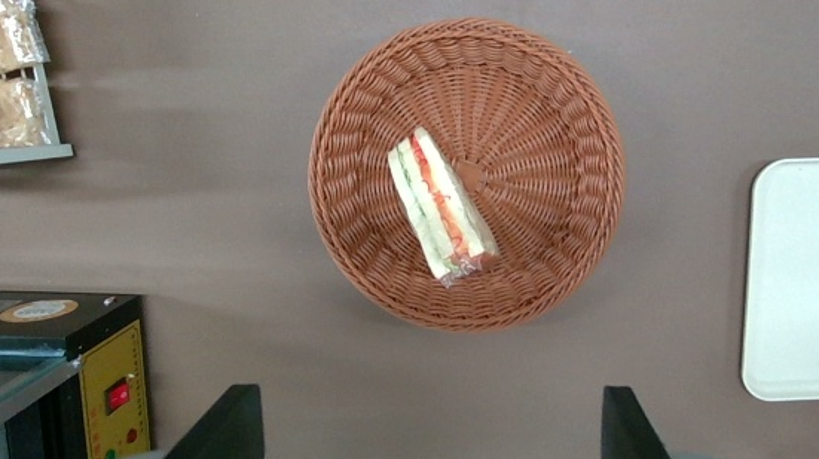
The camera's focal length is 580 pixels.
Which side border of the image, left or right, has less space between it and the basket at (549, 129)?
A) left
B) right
B) right

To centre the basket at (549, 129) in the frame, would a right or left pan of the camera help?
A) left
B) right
B) right

